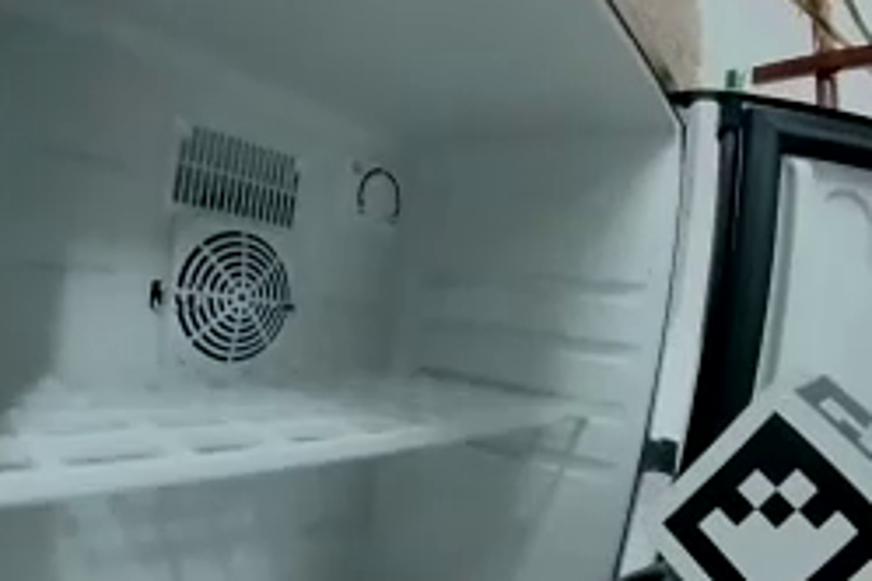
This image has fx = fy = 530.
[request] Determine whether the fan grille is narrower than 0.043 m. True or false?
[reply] false
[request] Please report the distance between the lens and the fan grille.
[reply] about 0.313 m
